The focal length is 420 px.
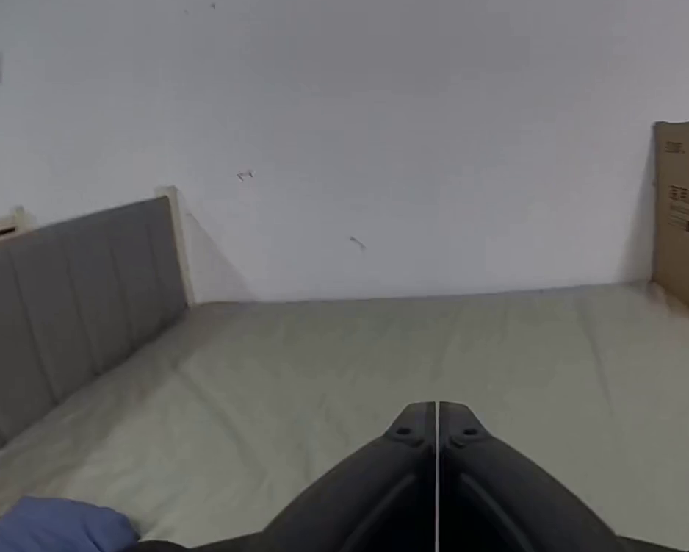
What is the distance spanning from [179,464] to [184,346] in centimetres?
46.8

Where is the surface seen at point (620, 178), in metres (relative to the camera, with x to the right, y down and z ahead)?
(0.801, -0.278, 1.011)

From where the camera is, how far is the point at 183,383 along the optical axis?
0.85 meters

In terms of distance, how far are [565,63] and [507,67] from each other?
0.17 metres

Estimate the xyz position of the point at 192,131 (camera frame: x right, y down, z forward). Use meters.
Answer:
(-0.498, -0.436, 1.237)

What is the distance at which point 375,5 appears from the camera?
1018mm

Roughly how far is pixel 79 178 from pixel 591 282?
1.82 meters

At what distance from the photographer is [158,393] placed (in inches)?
31.85

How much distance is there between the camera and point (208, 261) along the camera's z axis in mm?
1349

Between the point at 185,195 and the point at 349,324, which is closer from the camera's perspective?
the point at 349,324

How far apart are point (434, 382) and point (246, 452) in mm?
356

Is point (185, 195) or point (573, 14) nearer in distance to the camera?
point (573, 14)

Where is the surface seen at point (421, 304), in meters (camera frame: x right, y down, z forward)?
(0.212, 0.081, 1.142)

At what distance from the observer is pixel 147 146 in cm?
128.4

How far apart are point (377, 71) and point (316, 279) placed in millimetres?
641

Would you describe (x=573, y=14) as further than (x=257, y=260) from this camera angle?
No

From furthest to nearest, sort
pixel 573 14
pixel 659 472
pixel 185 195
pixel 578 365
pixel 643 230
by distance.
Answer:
pixel 185 195 → pixel 643 230 → pixel 573 14 → pixel 578 365 → pixel 659 472

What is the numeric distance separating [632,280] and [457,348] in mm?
695

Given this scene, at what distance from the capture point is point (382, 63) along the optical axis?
1.07m

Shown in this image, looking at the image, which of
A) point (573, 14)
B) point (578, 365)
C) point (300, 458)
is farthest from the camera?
point (573, 14)

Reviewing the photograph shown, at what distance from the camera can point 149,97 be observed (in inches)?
48.56

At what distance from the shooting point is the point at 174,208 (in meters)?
1.30

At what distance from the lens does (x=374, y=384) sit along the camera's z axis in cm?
78.1
